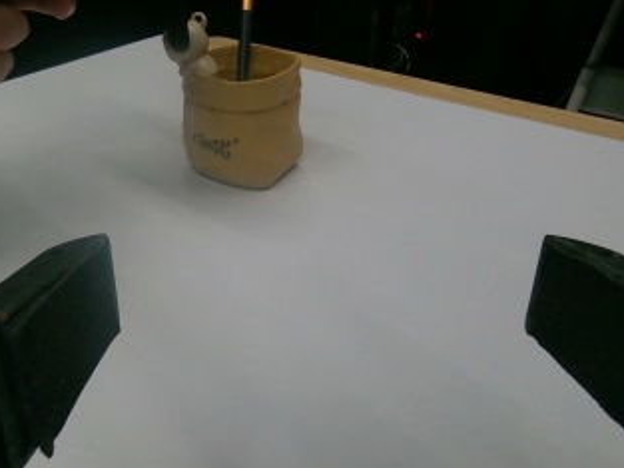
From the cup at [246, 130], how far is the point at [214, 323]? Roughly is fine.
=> roughly 12 cm
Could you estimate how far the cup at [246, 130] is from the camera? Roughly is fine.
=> roughly 27 cm
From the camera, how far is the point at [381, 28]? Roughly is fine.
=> roughly 177 cm
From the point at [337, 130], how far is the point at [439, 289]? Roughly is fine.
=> roughly 19 cm
